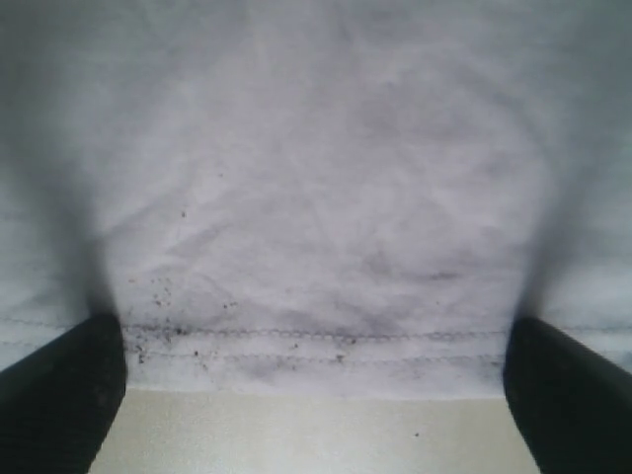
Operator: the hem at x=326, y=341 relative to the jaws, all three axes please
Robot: 0.0 inches right, 0.2 inches up, 0.1 inches back
